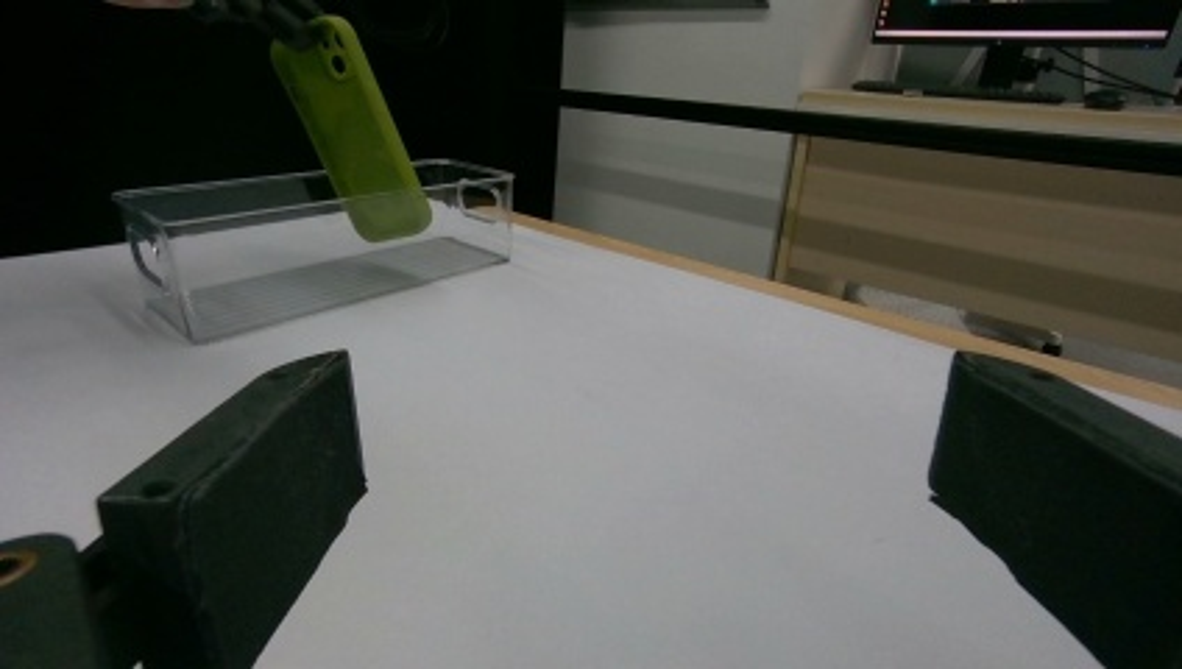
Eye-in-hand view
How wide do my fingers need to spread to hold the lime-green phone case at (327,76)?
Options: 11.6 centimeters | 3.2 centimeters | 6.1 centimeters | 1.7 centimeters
6.1 centimeters
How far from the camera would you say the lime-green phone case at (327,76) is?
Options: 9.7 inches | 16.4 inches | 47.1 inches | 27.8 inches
16.4 inches
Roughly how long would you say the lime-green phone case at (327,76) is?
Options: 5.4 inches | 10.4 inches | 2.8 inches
5.4 inches
